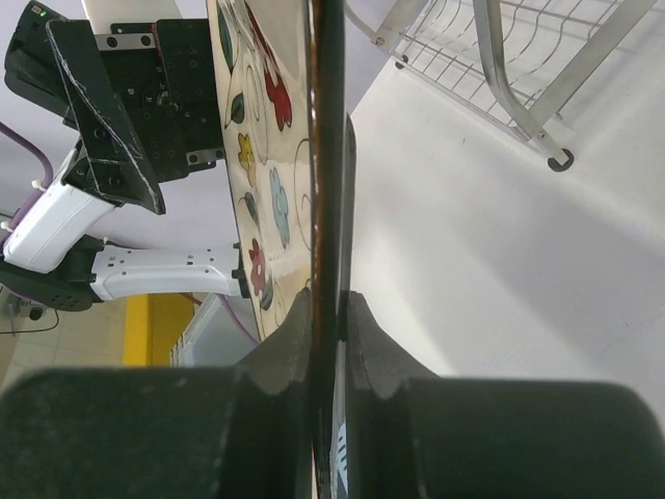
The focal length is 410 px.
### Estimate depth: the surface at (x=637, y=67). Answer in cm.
38.5

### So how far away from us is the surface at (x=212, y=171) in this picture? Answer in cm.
80.9

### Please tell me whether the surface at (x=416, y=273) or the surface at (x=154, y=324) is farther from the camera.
surface at (x=154, y=324)

